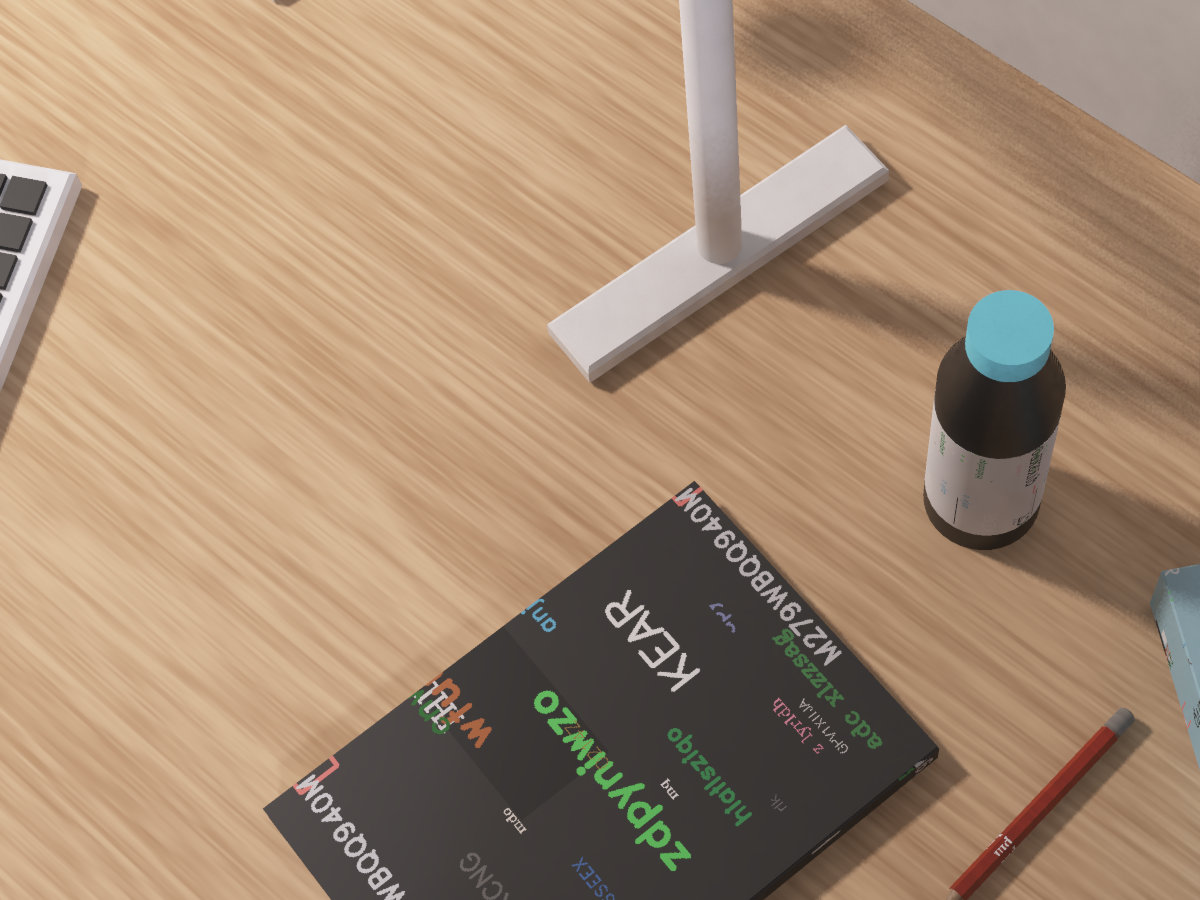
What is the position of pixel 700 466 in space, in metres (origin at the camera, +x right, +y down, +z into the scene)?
(0.041, 0.007, 0.976)

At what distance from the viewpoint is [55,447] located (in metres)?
1.002

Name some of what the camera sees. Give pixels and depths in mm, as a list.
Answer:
- bottle (994, 423): 855 mm

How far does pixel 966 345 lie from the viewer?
84.0cm

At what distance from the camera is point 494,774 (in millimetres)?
913

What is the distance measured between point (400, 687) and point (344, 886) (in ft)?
0.283

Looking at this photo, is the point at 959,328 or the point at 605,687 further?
the point at 959,328

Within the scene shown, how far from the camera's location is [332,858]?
90.3 centimetres

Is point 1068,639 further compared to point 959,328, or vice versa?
point 959,328

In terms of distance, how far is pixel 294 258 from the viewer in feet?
3.392

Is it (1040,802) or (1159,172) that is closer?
(1040,802)

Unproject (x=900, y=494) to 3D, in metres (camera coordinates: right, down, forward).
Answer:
(0.122, 0.018, 0.964)

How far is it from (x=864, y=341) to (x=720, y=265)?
0.226ft

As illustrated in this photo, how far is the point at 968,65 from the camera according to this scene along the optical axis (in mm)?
1051

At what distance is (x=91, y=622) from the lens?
3.170 ft

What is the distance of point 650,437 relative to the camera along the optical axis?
0.984m

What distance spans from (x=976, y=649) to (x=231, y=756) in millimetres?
297

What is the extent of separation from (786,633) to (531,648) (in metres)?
0.100
